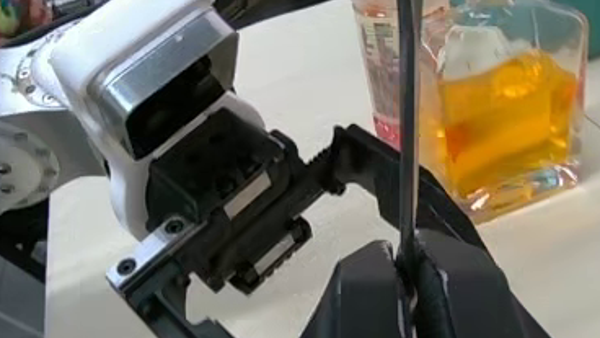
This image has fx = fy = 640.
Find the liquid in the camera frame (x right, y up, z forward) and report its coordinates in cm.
(9.5, 5.2, 35.9)
